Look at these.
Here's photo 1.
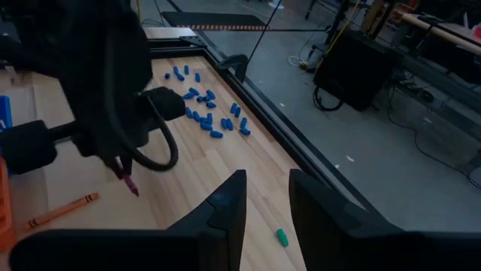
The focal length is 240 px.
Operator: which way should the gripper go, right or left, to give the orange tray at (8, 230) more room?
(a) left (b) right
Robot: b
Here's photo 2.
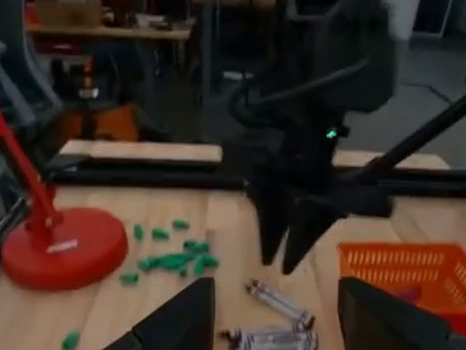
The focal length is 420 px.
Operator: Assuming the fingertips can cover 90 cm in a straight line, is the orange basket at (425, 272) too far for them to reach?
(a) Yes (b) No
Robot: b
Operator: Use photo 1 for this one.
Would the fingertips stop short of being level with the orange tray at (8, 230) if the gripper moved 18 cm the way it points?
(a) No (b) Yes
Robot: a
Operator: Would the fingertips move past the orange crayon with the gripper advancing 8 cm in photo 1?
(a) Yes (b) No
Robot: b
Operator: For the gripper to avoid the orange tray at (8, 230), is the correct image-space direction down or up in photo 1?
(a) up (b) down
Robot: a
